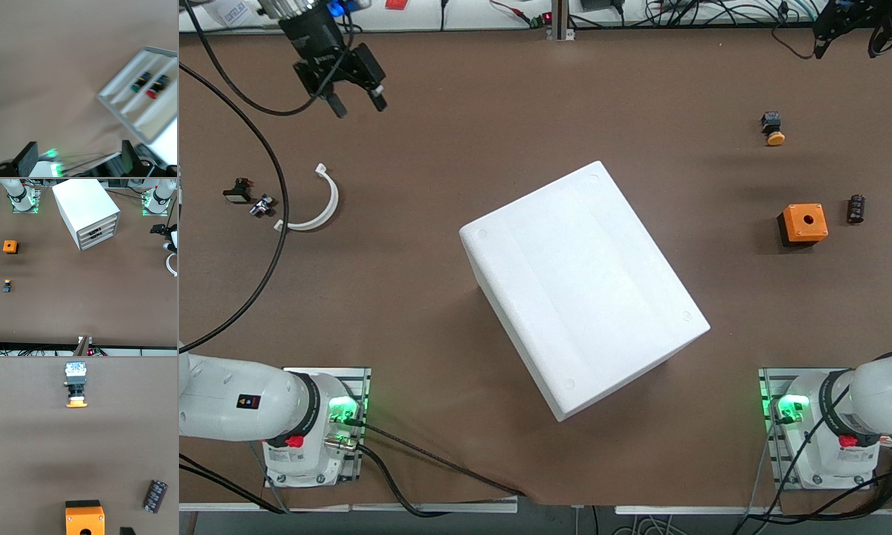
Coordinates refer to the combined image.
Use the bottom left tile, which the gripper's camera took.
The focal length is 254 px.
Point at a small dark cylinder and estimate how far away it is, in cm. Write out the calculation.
Location: (156, 496)
Opposite edges: (148, 511), (160, 481)
Apparent span = sqrt((160 - 148)**2 + (511 - 481)**2) = 32 px
Actual span ~ 6.6 cm
Depth = focal length * actual span / apparent span = 254 * 6.6 / 32 = 52.4 cm
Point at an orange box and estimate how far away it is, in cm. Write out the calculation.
Location: (84, 527)
Opposite edges: (65, 526), (104, 526)
Apparent span = 104 - 65 = 39 px
Actual span ~ 7.3 cm
Depth = focal length * actual span / apparent span = 254 * 7.3 / 39 = 47.5 cm
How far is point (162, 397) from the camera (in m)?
0.481
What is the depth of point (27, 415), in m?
0.484
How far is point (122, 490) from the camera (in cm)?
52.2
